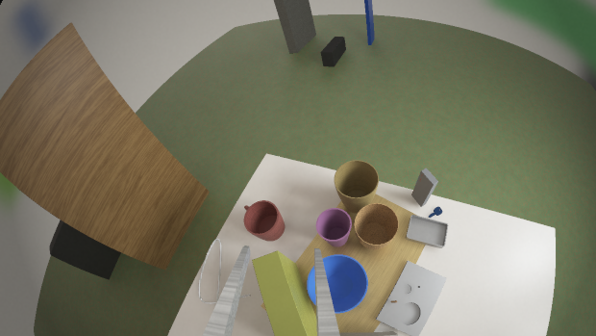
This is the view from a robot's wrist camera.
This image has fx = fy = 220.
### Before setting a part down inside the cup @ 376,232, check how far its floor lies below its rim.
7.7 cm

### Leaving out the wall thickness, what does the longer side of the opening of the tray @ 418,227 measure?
9.0 cm

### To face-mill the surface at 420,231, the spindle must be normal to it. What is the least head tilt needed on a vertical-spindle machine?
0°

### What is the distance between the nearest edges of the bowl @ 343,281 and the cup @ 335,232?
2.3 cm

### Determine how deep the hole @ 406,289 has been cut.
0.4 cm

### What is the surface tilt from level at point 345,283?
0°

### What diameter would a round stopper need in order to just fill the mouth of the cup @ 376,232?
8.4 cm

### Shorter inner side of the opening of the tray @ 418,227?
5.3 cm

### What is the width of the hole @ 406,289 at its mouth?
2.1 cm

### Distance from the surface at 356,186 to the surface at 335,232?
12.2 cm

